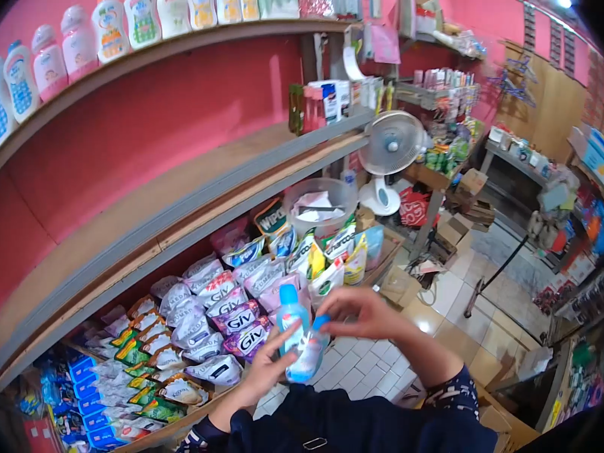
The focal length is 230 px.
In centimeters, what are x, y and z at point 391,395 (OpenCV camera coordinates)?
(55.2, 101.5, 104.5)

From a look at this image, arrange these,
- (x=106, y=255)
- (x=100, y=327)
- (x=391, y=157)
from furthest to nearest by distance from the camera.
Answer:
(x=391, y=157) > (x=100, y=327) > (x=106, y=255)

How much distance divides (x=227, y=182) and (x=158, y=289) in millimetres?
482

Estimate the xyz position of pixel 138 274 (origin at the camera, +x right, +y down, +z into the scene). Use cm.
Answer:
(-32.9, 9.7, 37.4)

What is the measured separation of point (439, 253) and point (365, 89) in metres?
1.398

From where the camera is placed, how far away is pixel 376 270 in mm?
829

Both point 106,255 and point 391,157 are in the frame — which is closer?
point 106,255

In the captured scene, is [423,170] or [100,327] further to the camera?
[423,170]

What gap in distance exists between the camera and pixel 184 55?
0.439 meters

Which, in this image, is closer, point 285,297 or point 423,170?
point 285,297

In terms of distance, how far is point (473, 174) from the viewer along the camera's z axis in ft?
5.612

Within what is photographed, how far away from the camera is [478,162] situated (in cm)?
182.4

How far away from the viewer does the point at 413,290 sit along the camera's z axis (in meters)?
1.471

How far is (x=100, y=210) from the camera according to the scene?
474 mm

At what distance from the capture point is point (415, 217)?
4.501 ft

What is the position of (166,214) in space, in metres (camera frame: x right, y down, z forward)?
(-0.236, -0.021, 0.357)

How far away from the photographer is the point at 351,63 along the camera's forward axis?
583mm

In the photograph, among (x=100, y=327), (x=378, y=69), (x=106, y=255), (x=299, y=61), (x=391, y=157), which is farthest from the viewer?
(x=391, y=157)

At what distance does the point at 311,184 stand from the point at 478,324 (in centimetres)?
163.7

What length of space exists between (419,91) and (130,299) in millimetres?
1554

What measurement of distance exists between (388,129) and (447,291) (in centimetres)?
127.0

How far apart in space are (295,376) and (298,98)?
0.679 m

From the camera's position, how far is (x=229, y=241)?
2.505 ft
